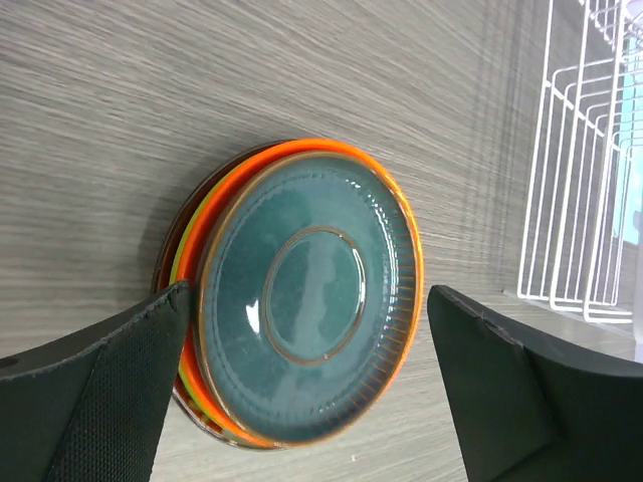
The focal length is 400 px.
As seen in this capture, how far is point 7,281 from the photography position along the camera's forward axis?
0.471 ft

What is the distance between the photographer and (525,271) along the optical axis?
15.39 inches

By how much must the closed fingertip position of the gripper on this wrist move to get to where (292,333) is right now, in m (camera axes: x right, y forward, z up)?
(-0.011, 0.039, -0.025)

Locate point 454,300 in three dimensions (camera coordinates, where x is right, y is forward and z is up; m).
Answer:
(0.042, 0.126, -0.018)

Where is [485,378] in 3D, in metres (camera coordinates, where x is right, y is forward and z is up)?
(0.042, 0.102, -0.035)

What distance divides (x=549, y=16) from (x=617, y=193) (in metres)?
0.285

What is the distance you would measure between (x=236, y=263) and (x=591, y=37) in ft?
1.765

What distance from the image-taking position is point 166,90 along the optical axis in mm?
175

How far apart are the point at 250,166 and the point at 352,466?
0.669 ft

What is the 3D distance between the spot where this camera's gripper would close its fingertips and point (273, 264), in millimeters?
37

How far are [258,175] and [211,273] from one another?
45mm

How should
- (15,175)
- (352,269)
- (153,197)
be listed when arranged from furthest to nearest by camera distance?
(352,269) → (153,197) → (15,175)

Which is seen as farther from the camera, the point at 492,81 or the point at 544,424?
the point at 492,81

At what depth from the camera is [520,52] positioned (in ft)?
1.209

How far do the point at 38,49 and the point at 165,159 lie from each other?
5.8 cm

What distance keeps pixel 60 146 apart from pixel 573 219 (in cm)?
50.1

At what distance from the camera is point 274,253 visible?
179mm

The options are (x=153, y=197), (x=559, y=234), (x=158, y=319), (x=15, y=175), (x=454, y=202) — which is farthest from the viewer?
(x=559, y=234)

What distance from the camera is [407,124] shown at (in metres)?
0.274

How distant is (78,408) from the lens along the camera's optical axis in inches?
3.07

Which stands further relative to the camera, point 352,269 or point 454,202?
point 454,202

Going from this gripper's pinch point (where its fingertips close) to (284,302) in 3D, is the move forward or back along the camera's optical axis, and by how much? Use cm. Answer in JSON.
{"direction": "forward", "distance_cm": 3.6}

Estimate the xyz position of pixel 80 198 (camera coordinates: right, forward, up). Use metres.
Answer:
(-0.097, 0.157, 0.018)

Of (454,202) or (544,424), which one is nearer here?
(544,424)

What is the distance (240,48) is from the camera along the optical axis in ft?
0.642

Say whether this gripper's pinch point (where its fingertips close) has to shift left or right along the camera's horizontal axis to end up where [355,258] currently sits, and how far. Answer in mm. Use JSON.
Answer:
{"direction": "right", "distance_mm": 21}

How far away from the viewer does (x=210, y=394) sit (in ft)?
0.519
